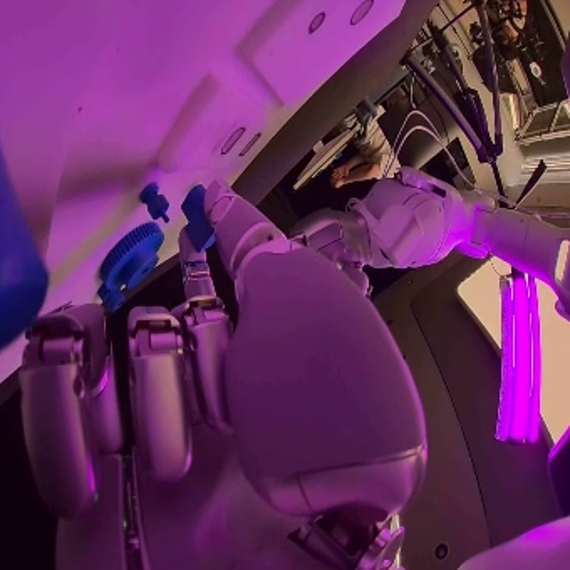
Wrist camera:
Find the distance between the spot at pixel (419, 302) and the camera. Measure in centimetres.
238.6 centimetres or so.
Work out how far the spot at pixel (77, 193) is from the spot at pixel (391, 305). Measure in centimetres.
Best guess: 309.6 centimetres.
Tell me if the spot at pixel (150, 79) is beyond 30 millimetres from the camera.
Yes.
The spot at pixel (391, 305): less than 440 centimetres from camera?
Yes.
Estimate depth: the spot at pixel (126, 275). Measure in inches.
About 5.9 inches.
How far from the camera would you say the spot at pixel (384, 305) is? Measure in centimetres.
Close to 288.0 centimetres.
